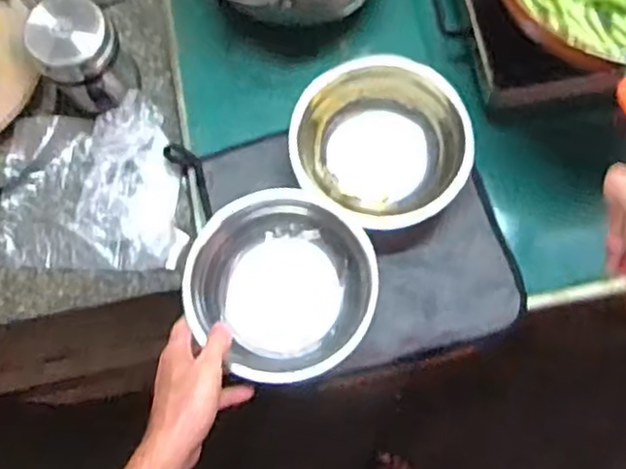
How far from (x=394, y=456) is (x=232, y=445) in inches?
13.69

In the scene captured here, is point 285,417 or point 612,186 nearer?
point 612,186

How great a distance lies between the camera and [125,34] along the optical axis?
865 mm

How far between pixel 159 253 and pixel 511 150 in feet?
1.468

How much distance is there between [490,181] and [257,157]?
1.029 ft

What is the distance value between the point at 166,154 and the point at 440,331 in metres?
0.363

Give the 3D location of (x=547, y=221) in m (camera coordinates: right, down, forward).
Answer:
(0.295, -0.016, 0.863)

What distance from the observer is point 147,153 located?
0.804 metres

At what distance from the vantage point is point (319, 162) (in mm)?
757

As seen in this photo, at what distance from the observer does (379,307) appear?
72.5cm

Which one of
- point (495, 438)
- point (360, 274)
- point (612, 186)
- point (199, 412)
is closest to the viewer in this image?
point (612, 186)

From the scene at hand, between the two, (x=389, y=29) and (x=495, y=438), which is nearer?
(x=389, y=29)

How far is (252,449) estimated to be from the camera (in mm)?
1505

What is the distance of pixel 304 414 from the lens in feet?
4.969

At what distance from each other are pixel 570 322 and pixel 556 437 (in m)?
0.242

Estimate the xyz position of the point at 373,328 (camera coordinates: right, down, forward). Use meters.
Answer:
(0.063, 0.099, 0.725)

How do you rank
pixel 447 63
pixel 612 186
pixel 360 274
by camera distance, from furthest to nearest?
pixel 447 63 → pixel 360 274 → pixel 612 186

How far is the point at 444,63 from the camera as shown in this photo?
0.873 m

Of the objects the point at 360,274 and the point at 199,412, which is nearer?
the point at 199,412

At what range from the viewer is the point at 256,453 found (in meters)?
1.505

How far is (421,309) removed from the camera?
724 mm

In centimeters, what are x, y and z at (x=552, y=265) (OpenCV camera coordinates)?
(30.1, 4.0, 86.5)

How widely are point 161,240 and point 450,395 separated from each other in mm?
912
